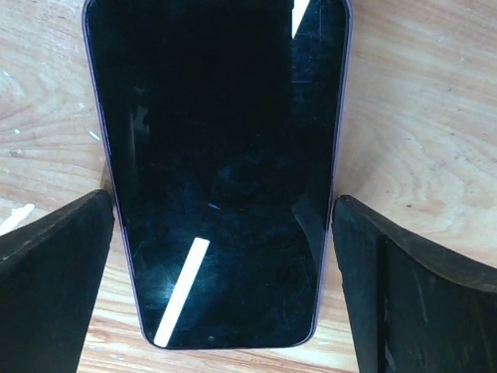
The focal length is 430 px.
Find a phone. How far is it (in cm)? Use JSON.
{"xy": [216, 50], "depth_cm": 12.1}
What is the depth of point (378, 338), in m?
0.099
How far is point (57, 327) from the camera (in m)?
0.106
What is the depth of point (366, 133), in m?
0.137
